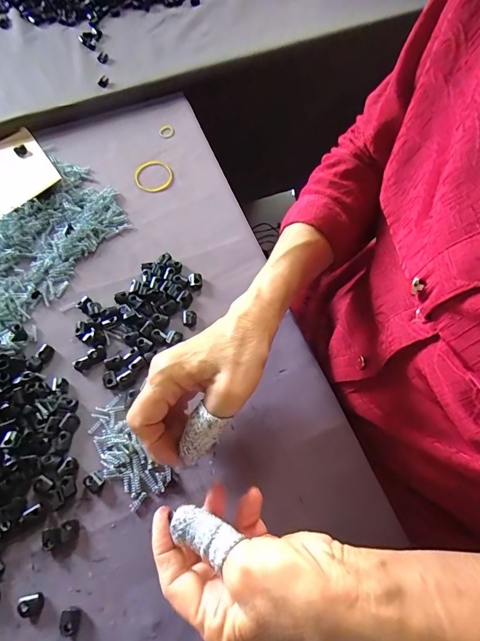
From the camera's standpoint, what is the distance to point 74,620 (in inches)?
9.58

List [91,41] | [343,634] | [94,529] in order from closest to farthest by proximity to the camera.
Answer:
[343,634] < [94,529] < [91,41]

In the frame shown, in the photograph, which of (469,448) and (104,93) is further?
(104,93)

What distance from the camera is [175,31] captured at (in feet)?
1.77

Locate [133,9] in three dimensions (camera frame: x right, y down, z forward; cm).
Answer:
(-17.3, -50.3, 57.9)

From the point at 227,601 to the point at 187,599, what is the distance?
0.02 metres

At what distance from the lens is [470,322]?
0.638 ft

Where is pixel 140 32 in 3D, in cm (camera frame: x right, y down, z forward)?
(-15.2, -44.0, 54.6)

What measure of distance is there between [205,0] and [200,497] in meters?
0.73

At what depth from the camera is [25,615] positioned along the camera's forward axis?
0.799ft

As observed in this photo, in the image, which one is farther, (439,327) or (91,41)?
(91,41)

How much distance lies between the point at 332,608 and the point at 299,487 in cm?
10.2

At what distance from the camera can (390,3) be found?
0.61 m

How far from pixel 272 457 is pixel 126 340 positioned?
0.17m

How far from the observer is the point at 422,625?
0.17 metres

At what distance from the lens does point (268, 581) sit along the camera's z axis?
0.589ft

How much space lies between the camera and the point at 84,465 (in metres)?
0.29

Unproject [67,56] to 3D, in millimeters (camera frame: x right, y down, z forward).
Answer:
(-270, -413, 559)

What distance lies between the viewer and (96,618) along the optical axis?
244mm

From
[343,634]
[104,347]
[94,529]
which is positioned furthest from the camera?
[104,347]

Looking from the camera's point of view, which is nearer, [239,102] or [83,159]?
[83,159]

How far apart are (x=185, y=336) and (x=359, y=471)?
184 millimetres

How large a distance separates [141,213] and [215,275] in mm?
121
